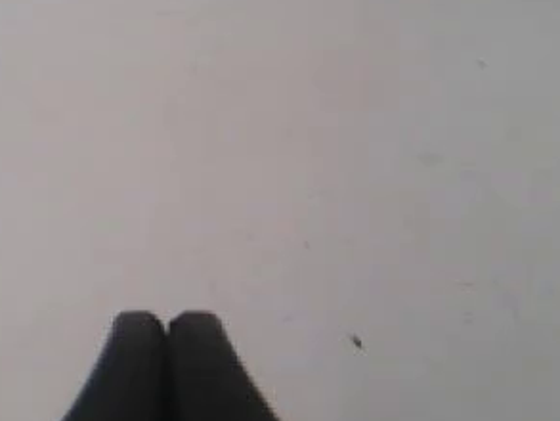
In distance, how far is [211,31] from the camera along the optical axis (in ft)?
1.108

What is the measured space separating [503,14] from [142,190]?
148mm

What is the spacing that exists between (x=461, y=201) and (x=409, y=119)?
1.42 inches

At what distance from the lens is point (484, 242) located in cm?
27.5

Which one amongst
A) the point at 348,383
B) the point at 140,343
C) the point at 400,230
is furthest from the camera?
the point at 400,230

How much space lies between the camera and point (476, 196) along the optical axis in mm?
287

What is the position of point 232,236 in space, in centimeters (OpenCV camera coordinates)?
(-1.4, 0.7, 27.4)

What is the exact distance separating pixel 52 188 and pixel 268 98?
0.079 meters

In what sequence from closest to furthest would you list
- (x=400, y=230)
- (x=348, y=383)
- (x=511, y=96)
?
(x=348, y=383) < (x=400, y=230) < (x=511, y=96)

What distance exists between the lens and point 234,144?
11.80 inches

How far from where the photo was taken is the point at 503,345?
0.829 feet

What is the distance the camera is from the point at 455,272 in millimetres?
268

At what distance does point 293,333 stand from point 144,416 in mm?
163

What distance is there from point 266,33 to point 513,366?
0.485 ft

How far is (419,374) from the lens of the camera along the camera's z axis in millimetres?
246

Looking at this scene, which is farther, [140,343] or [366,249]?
[366,249]

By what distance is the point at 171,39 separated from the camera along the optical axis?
0.335m

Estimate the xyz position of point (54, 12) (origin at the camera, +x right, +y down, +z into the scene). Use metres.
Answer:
(-0.085, -0.075, 0.346)

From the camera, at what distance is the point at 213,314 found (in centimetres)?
25.5

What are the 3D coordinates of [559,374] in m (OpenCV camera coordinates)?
(0.067, 0.039, 0.248)

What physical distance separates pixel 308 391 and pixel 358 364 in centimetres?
1.5

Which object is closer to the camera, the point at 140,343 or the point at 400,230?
the point at 140,343
